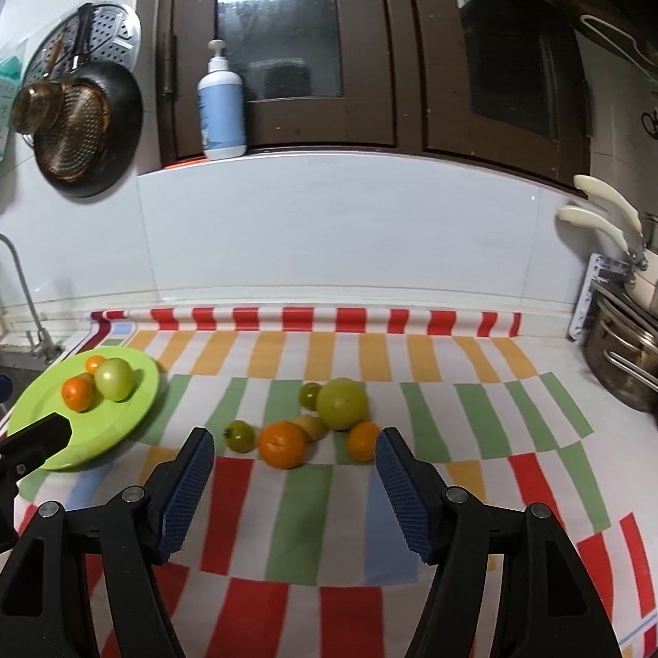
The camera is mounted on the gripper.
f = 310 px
Query: With the camera held level facing south, which way from centre lies the sink tap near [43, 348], east or west?
Result: East
Query: Looking from the camera, should the label 'the large yellow-green fruit near [341, 405] is on the left of the sink tap' be rejected?
Result: Yes
